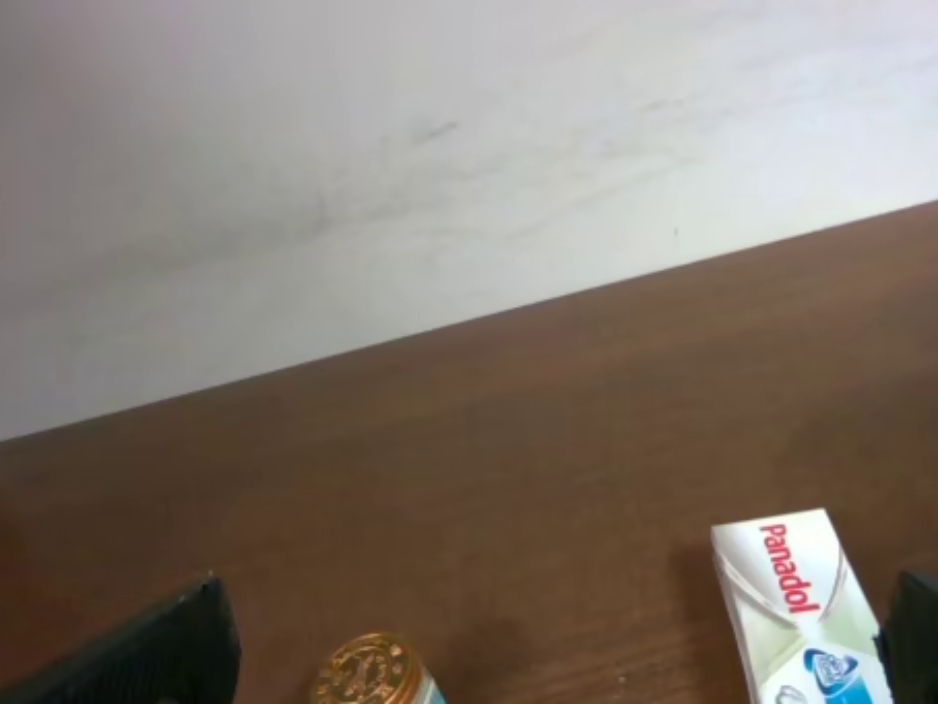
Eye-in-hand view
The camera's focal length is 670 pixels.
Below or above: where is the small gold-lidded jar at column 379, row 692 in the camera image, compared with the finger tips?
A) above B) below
B)
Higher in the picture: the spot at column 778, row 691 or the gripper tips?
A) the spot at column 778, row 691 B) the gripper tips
B)
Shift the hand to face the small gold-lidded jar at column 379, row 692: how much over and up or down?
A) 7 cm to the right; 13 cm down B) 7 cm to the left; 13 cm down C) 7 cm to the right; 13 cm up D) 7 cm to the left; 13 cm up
B)
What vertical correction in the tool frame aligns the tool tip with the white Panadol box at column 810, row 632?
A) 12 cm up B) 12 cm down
B)
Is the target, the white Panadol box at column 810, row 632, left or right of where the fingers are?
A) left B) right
B)
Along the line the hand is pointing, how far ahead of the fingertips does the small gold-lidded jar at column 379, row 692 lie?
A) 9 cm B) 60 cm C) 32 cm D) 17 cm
A)
